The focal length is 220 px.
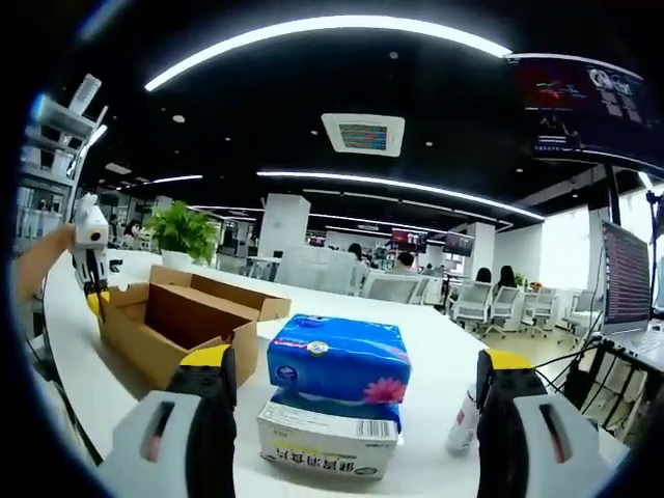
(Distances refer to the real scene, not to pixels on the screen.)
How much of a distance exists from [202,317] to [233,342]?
12.6 cm

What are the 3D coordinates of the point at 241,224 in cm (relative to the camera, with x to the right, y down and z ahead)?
(-250.9, -66.1, 459.4)

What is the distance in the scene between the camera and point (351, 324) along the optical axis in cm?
24.3

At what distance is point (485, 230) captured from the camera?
4.562 metres

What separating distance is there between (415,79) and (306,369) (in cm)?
237.4

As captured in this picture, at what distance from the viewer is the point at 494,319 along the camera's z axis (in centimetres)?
289.5

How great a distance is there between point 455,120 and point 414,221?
2828mm

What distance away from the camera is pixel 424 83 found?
5.195 ft

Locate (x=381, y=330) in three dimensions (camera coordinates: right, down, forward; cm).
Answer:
(3.6, 8.8, 23.7)

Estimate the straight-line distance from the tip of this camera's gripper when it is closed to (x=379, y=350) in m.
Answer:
0.072

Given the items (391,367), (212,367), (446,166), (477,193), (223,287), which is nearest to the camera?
(212,367)

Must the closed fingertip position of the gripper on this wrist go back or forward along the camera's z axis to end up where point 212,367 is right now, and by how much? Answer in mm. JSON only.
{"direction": "back", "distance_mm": 56}

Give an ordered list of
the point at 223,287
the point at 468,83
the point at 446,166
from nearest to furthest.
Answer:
the point at 223,287
the point at 468,83
the point at 446,166

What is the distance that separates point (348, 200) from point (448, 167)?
2244 millimetres

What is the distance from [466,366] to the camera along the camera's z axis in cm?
38.2

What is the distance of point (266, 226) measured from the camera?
453.2 cm

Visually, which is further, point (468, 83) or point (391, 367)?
point (468, 83)

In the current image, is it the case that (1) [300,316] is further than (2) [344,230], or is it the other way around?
(2) [344,230]

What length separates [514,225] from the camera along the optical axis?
441.5 cm

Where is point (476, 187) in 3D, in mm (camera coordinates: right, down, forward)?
(2393, -1242, 3488)

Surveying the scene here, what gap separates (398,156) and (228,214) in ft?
12.874

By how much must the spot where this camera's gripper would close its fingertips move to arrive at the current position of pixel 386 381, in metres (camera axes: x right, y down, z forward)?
(0.022, 0.060, 0.044)

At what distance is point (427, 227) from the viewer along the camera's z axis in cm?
469.8

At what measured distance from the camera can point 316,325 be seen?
22.9 centimetres

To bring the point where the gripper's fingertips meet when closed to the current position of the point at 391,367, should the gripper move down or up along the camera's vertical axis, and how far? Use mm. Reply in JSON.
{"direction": "down", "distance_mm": 45}

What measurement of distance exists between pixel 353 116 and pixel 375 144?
0.627 meters

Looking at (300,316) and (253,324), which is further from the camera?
(253,324)
